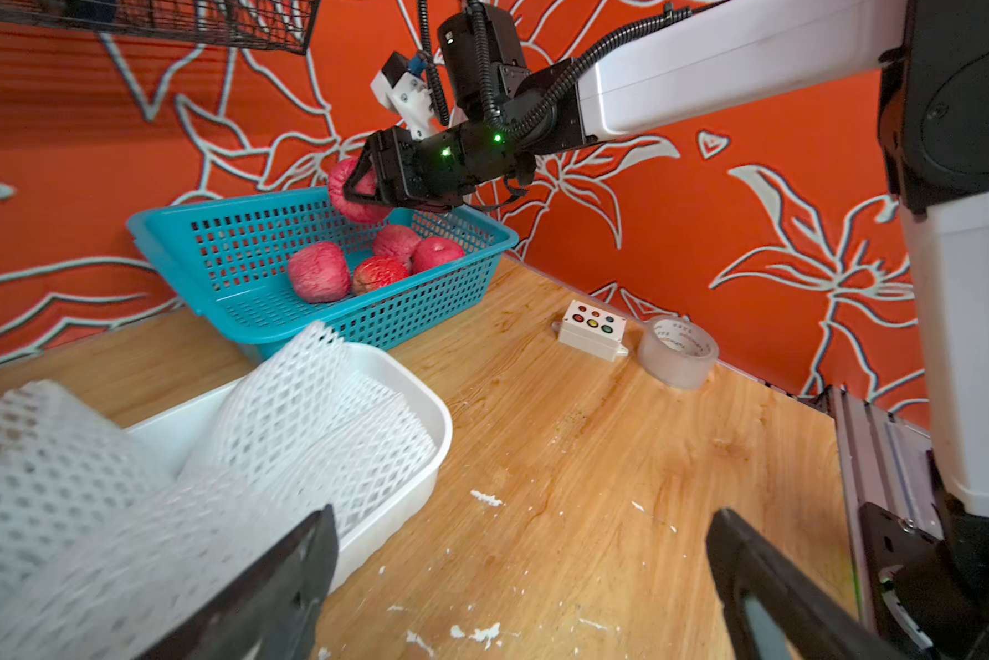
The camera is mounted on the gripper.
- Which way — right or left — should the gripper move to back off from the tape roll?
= left
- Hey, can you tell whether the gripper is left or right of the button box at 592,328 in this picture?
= left
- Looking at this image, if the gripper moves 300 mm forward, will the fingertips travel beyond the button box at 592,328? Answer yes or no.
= No.
